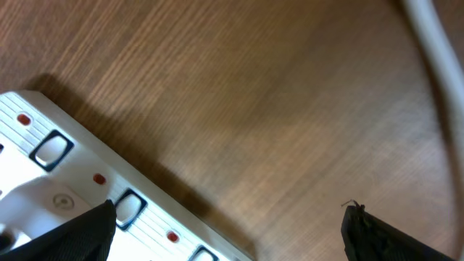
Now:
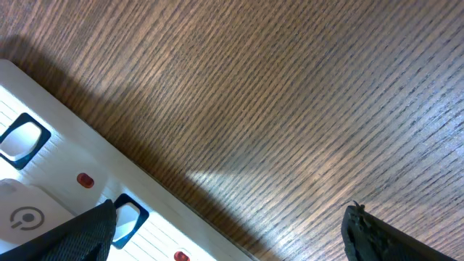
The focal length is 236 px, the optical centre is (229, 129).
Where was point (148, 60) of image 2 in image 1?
[148, 91]
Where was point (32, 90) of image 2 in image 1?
[59, 114]
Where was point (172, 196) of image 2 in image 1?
[164, 193]
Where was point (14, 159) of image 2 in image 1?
[44, 164]
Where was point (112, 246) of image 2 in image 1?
[119, 229]
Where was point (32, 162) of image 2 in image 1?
[59, 166]
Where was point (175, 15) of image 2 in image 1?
[166, 60]
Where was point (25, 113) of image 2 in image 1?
[55, 129]
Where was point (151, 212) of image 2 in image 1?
[150, 202]
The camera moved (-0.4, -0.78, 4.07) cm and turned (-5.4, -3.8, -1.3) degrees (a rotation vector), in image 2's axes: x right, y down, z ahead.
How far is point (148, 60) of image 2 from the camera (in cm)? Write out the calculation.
In image 1: (148, 91)
Lens distortion: small
With the camera's turn undone = (148, 91) rotated by (5.4, 3.8, 1.3) degrees = (165, 67)
Disparity in x = 165 − 148 = 17 px
Pixels from centre = 165 − 229 = -64 px
Depth = (focal length × move right − pixels from centre × move ahead) / disparity = (236 × (-0.4) − (-64) × 4.07) / 17 = (-94.4 − (-260.48)) / 17 = 166.08 / 17 = 9.8 cm
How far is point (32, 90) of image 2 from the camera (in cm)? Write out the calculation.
In image 1: (59, 114)
Lens distortion: small
With the camera's turn undone = (59, 114) rotated by (5.4, 3.8, 1.3) degrees = (81, 89)
Disparity in x = 81 − 32 = 49 px
Pixels from centre = 81 − 229 = -148 px
Depth = (focal length × move right − pixels from centre × move ahead) / disparity = (236 × (-0.4) − (-148) × 4.07) / 49 = (-94.4 − (-602.36)) / 49 = 507.96 / 49 = 10.4 cm
